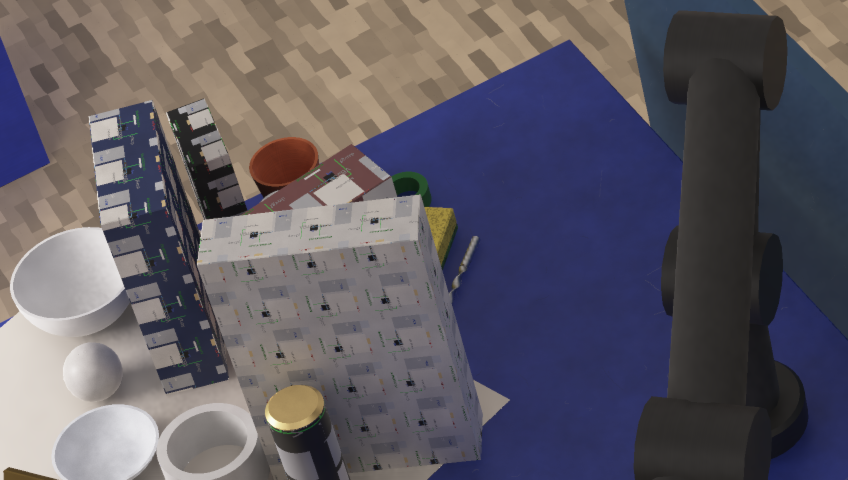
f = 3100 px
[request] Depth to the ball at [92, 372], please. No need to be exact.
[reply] About 2.9 m
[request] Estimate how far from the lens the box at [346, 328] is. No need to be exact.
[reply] About 2.7 m
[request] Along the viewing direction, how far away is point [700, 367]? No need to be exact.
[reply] About 2.4 m
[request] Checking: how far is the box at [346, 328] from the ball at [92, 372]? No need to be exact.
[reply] About 0.3 m
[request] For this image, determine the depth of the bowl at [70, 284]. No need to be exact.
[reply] About 3.1 m
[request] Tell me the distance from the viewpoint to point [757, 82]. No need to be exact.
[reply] About 2.6 m
